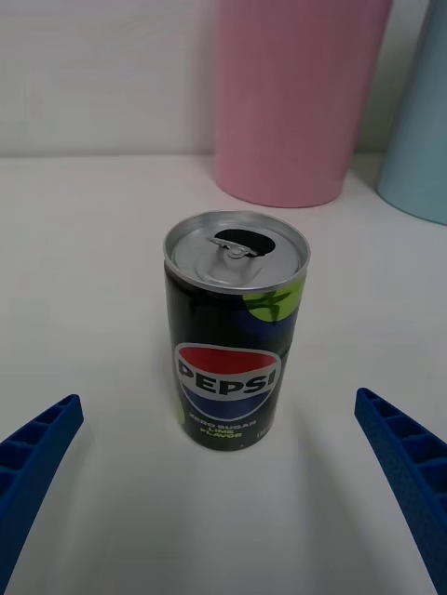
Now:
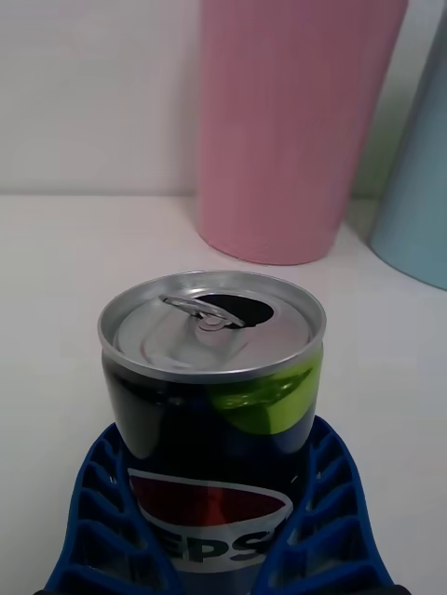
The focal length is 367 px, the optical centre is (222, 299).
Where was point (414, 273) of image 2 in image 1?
[415, 212]
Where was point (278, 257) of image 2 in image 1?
[290, 200]
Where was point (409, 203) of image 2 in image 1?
[409, 145]
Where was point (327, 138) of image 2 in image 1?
[330, 85]
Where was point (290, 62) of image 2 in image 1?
[294, 15]
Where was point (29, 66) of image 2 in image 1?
[63, 37]
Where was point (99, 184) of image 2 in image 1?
[126, 146]
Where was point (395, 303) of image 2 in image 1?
[395, 236]
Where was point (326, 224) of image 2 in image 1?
[332, 169]
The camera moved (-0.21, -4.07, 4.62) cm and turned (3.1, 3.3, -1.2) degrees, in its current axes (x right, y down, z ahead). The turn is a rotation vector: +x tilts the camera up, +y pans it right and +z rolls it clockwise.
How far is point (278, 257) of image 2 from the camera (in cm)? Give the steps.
Match in image 1: (290, 200)
Lens distortion: small
Without the rotation = (290, 200) rotated by (-3.1, -3.3, 1.2) degrees = (269, 223)
Disparity in y = 223 - 257 = -34 px
Pixels from centre = 223 - 299 = -76 px
Depth = (focal length * move down - pixels from centre * move ahead) / disparity = (367 * (-4.07) - (-76) * 4.62) / (-34) = (-1493.69 - (-351.12)) / (-34) = -1142.57 / (-34) = 33.6 cm
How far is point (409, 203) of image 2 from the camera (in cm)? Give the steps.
Match in image 1: (409, 145)
Lens distortion: small
Without the rotation = (409, 145) rotated by (-3.1, -3.3, 1.2) degrees = (382, 175)
Disparity in y = 175 - 203 = -28 px
Pixels from centre = 175 - 299 = -124 px
Depth = (focal length * move down - pixels from centre * move ahead) / disparity = (367 * (-4.07) - (-124) * 4.62) / (-28) = (-1493.69 - (-572.88)) / (-28) = -920.81 / (-28) = 32.9 cm
